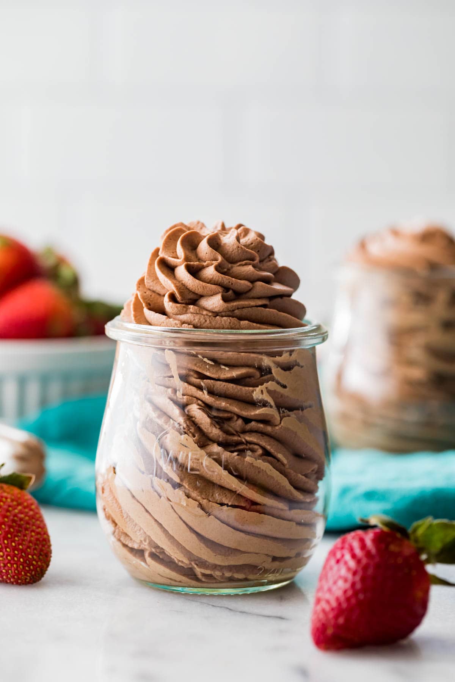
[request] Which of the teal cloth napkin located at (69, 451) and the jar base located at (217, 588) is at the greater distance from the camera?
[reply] The teal cloth napkin.
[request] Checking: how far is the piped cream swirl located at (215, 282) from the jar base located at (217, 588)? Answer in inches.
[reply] Around 3.5 in.
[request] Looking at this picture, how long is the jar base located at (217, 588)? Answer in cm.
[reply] Around 4.5 cm.
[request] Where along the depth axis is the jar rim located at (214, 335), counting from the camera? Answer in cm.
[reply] Around 34.9 cm.
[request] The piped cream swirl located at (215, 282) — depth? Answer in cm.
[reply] Around 36.3 cm.
